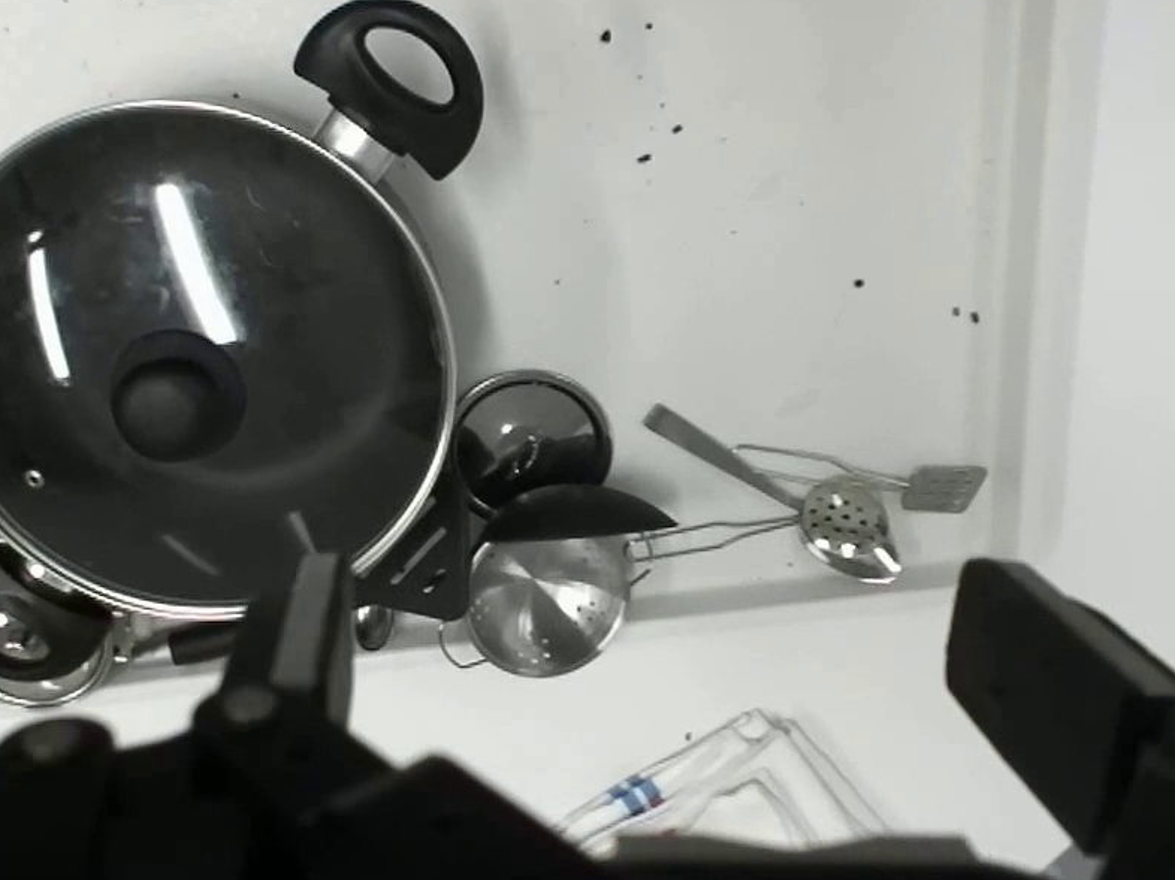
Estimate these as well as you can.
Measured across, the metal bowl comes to 3 inches.
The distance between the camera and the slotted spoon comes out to 24 inches.
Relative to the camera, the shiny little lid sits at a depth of 24 inches.
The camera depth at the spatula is 24 inches.
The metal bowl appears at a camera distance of 23 inches.
